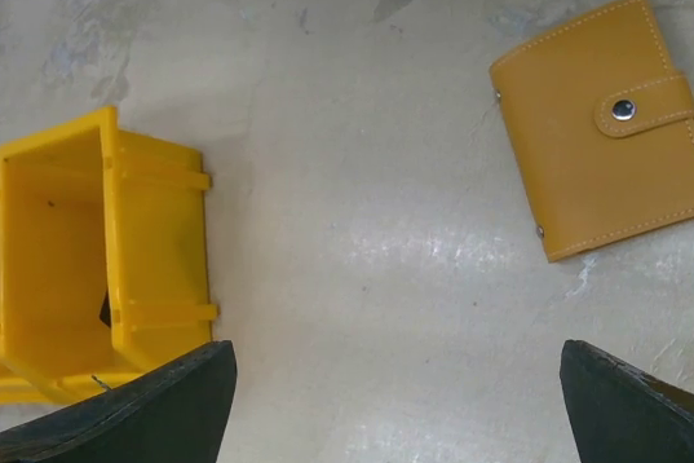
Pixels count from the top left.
Input: How wide should I open the fingers to get around the tan card holder?
Output: around 8.0 centimeters
